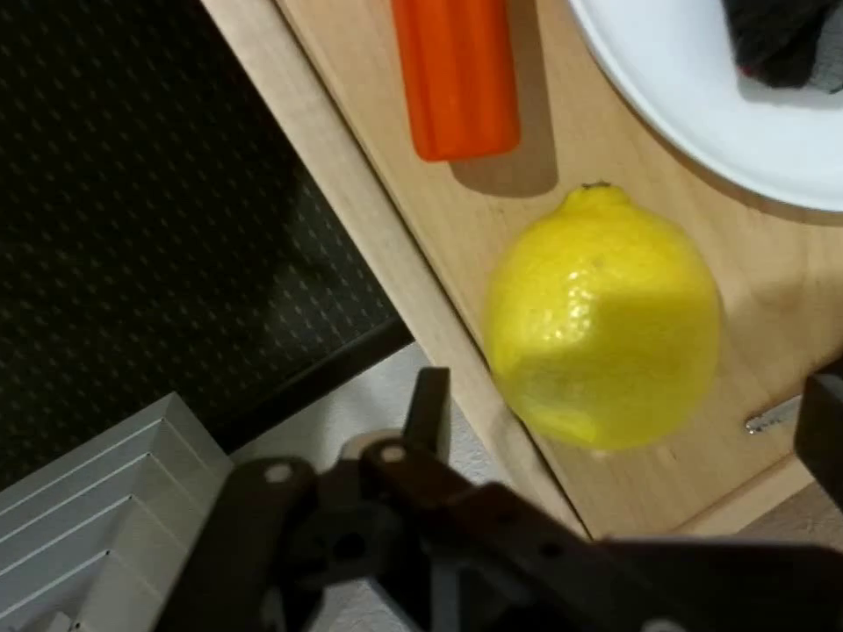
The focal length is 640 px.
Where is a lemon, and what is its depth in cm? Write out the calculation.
Pixel: (600, 332)
Endpoints: (536, 429), (671, 223)
Size in pixels = √((671 − 536)² + (429 − 223)²) = 246 px
Actual size ≈ 6.8 cm
Depth = focal length × actual size ÷ size in pixels = 640 × 6.8 ÷ 246 = 17.7 cm
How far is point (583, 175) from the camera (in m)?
0.208
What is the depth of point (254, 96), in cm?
83.6
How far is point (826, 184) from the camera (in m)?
0.227
